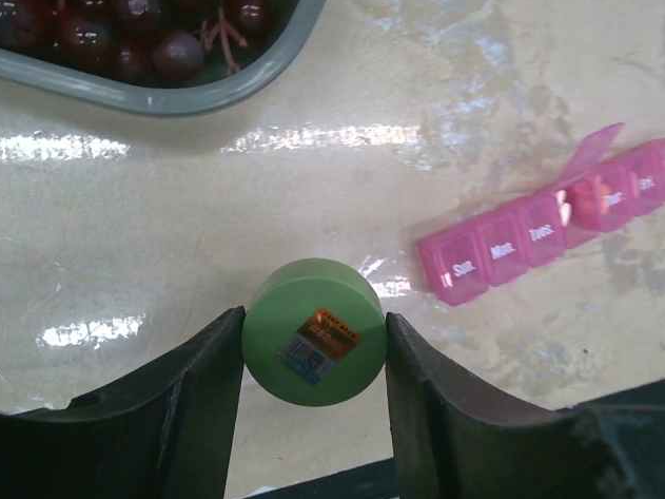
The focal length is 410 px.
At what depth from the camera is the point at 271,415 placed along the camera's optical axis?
22.6cm

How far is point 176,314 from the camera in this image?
206mm

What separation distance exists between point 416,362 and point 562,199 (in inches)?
8.29

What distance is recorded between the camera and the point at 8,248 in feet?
0.601

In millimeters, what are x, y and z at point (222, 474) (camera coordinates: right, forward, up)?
(-31, 114, -63)

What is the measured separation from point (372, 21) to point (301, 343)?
0.177m

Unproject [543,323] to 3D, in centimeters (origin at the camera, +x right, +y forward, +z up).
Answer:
(14.2, 27.3, -5.0)

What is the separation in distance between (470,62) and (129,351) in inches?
9.58

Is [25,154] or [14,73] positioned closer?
[14,73]

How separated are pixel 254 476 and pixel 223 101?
0.197m

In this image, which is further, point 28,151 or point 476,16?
point 476,16

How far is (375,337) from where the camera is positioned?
0.135m

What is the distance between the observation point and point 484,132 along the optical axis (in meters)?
0.245

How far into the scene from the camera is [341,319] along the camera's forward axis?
132 mm

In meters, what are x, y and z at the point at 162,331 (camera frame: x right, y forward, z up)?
(-0.085, 0.205, -0.041)

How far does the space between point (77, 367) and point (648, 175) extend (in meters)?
0.346

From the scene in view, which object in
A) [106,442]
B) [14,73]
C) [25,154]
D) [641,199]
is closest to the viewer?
[106,442]

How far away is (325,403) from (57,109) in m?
0.172

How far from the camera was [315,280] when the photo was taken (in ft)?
0.420

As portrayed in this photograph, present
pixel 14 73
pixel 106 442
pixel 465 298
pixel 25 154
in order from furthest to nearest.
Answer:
pixel 465 298 > pixel 25 154 > pixel 14 73 > pixel 106 442

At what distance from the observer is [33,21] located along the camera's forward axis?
0.449 ft

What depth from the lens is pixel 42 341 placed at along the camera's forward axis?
0.191 m

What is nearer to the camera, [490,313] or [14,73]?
[14,73]
